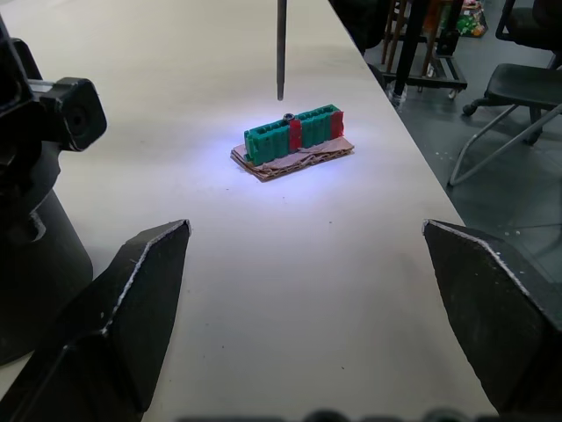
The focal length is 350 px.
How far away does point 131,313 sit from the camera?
0.064m

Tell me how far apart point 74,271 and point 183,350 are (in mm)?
41

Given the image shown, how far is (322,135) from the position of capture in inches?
6.59

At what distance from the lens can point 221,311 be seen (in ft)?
0.333

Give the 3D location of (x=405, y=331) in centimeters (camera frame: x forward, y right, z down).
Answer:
(9.6, 3.5, 3.4)

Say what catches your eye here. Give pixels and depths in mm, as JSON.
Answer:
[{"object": "green-and-red block", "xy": [295, 134], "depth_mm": 159}]

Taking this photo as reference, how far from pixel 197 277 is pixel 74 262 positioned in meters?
0.036

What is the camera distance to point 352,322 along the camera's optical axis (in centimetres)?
9.9

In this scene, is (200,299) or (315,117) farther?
(315,117)

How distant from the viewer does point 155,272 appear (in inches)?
3.07

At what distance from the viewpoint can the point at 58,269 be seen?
94mm

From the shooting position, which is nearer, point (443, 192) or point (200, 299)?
point (200, 299)

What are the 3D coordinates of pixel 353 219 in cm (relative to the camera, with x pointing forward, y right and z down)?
(13.1, 2.8, 0.3)

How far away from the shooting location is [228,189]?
14.5 cm

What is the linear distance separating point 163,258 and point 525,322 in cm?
7.6

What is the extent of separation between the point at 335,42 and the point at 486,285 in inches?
10.90

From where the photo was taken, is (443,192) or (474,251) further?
(443,192)

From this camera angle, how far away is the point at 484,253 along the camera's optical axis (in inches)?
2.87
